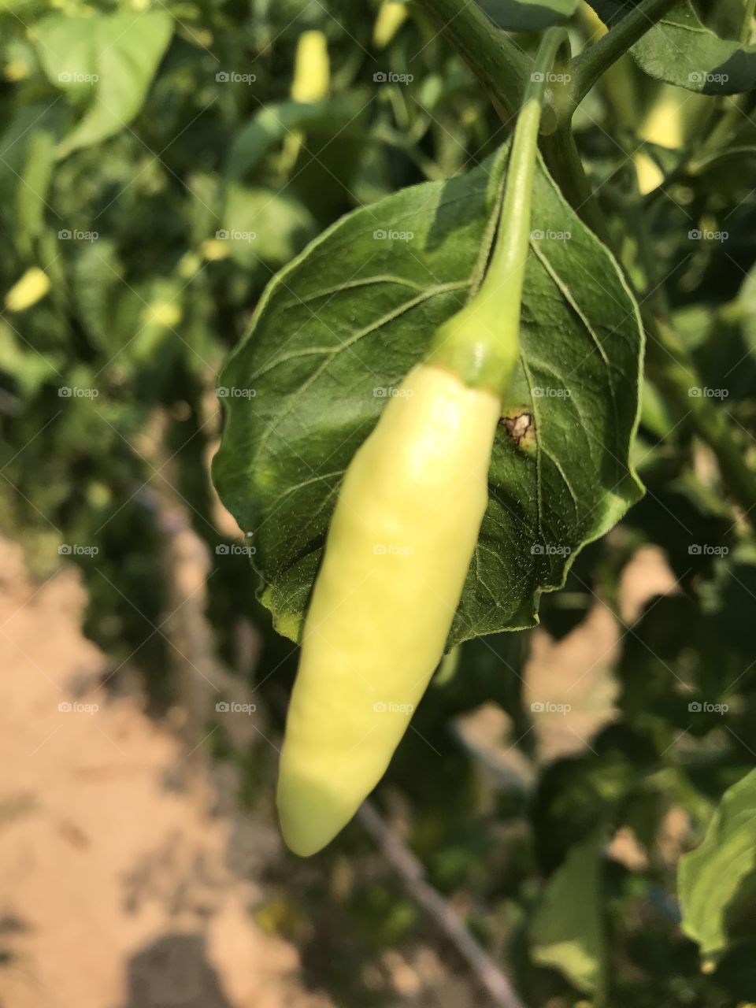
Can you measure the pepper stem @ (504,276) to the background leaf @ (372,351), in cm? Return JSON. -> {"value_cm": 2.7}
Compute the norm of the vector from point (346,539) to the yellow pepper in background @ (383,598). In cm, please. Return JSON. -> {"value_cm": 0.9}
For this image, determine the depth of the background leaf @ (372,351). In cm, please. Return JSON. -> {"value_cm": 20.0}
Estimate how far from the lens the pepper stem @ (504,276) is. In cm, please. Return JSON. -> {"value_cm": 17.9}
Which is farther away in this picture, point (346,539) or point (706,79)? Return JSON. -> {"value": "point (706,79)"}
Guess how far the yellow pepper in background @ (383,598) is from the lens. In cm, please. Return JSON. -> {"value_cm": 17.8}
